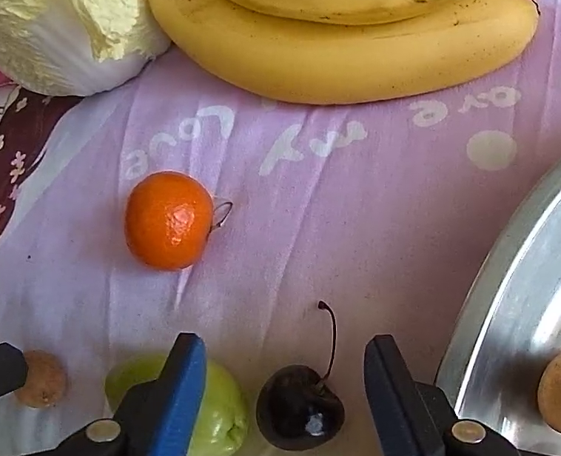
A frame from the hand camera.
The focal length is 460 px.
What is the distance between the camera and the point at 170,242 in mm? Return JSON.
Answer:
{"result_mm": 157}
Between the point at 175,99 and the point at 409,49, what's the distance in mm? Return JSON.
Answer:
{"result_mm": 109}
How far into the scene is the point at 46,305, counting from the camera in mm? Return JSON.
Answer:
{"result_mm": 192}
